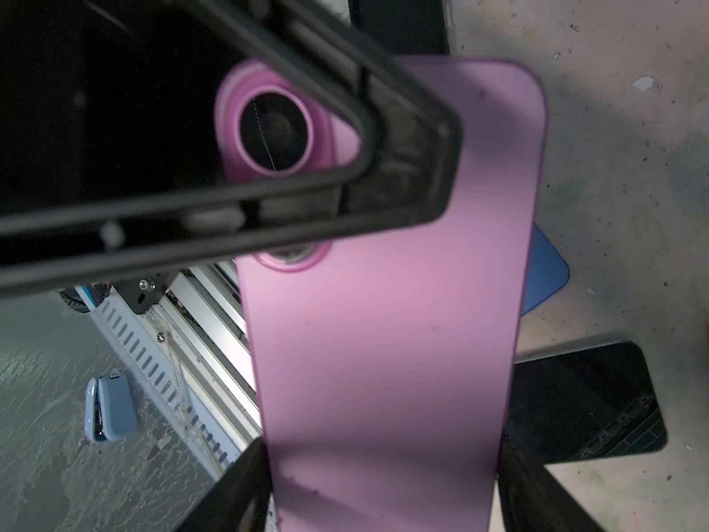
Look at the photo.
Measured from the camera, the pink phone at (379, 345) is 6.9 centimeters away.
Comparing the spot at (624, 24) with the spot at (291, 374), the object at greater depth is the spot at (624, 24).
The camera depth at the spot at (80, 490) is 34.9 centimeters.
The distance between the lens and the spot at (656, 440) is 18.0 centimeters.
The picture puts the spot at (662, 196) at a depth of 19.0 centimeters.
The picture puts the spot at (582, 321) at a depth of 20.2 centimeters.
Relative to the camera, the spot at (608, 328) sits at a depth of 19.7 centimeters.
